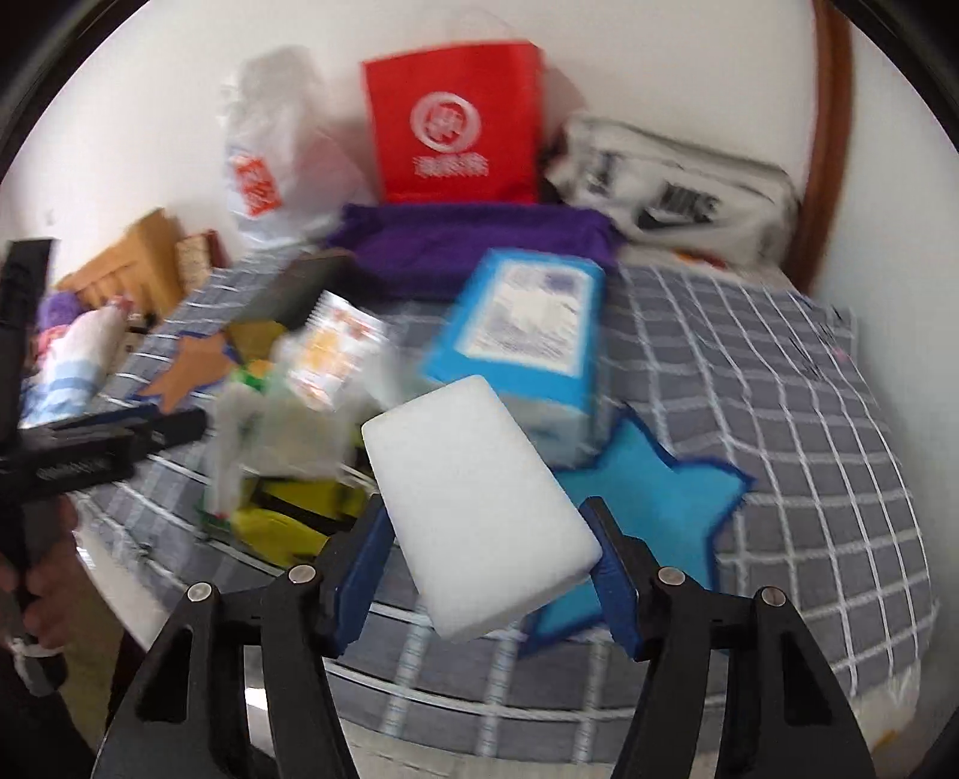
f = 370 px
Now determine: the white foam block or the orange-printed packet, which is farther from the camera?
The orange-printed packet
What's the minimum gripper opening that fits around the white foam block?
About 4.7 centimetres
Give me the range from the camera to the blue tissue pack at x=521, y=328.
About 20.6 centimetres
